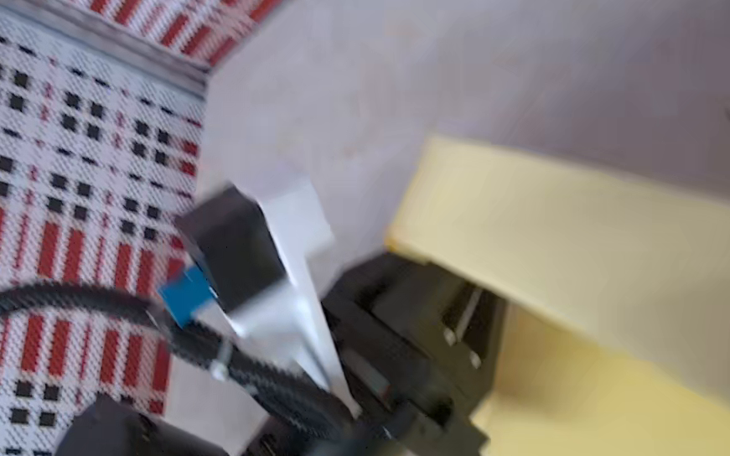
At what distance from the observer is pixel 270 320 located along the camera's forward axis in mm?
191

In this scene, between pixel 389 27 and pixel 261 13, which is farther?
pixel 261 13

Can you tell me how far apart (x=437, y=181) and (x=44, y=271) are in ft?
2.00

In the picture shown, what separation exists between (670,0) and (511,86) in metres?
0.09

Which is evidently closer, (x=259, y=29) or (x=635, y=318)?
(x=635, y=318)

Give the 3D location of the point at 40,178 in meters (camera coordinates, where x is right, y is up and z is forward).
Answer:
(-0.416, 0.065, 0.673)

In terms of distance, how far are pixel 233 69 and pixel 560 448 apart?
2.041 feet

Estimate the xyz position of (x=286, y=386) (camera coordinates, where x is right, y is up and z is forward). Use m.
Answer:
(-0.027, -0.052, 0.193)

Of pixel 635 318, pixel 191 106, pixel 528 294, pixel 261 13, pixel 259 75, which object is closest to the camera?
pixel 635 318

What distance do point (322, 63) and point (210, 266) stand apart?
0.45m

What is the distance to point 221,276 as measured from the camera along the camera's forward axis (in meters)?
0.18

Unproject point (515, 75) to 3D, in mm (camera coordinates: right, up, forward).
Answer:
(91, 90, 417)

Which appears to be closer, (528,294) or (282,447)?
(528,294)

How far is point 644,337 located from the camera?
0.16 meters

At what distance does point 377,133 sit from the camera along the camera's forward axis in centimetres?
50.3

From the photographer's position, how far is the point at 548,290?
18.2 cm

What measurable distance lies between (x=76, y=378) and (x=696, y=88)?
2.152ft

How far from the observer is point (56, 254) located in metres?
0.67

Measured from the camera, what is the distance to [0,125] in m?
0.65

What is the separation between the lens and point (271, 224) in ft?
0.60

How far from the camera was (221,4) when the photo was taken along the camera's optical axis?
0.74 meters

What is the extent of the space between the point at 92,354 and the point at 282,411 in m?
0.57

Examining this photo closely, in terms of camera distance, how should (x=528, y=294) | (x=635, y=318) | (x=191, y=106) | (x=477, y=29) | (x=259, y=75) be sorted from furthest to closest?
(x=191, y=106), (x=259, y=75), (x=477, y=29), (x=528, y=294), (x=635, y=318)
